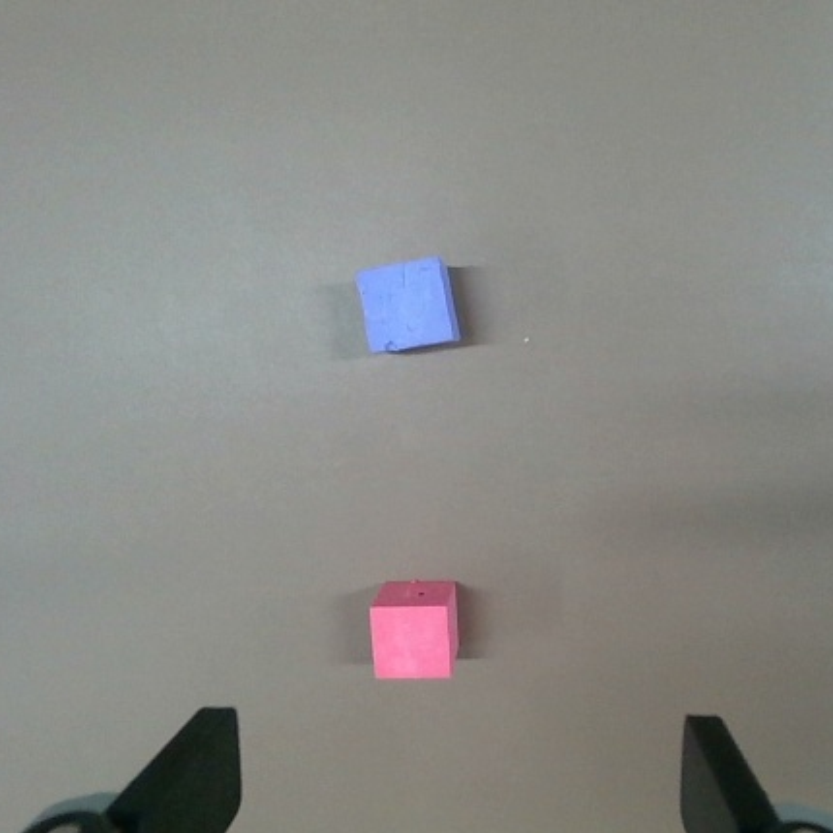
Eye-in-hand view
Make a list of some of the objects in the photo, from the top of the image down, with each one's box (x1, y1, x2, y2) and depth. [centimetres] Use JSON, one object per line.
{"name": "blue cube", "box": [356, 258, 461, 353], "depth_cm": 53.4}
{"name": "pink cube", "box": [370, 581, 459, 678], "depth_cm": 57.3}

